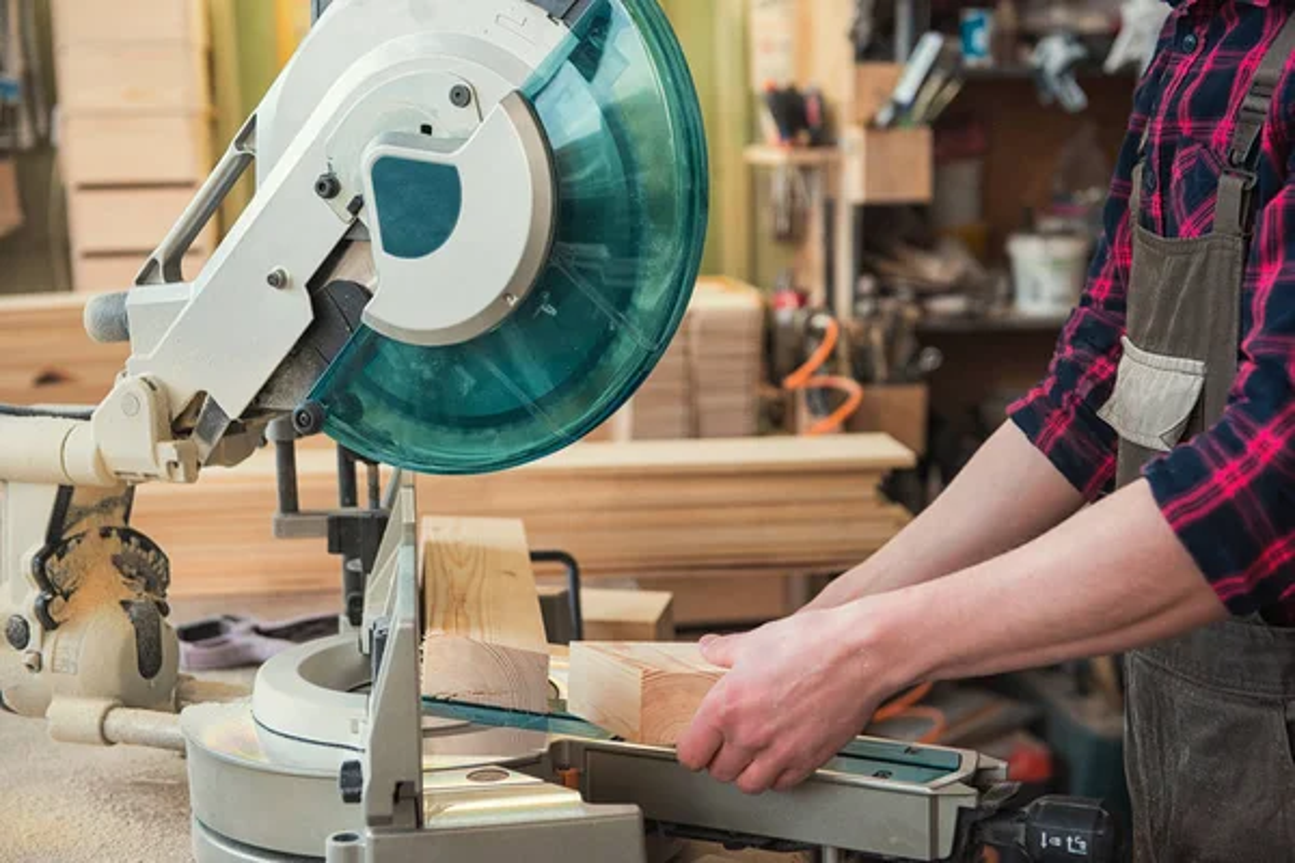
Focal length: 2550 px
Q: How much farther into the scene does point 771,11 lie than point 1231,89? Tell me briefly.
A: 2.52m farther.
Q: Find the depth of the plastic container at 1047,272. Tell me briefly.
A: About 4.52m.
Q: Hey, which is nearer the camera, the wooden plank at 564,516 or point 844,721? Answer in a sentence.
A: Point 844,721 is closer.
Q: What's the range from the camera to point 1291,292? Tell me briefly.
A: Close to 1.92m.
Q: Can you measure point 1231,89 to the plastic container at 1047,272? Tell me briefly.
A: About 2.37m apart.
Q: What's the spatial distance between point 771,11 and the wooden plank at 564,516? Answer in a sentence.
A: I'd say 1.87m.
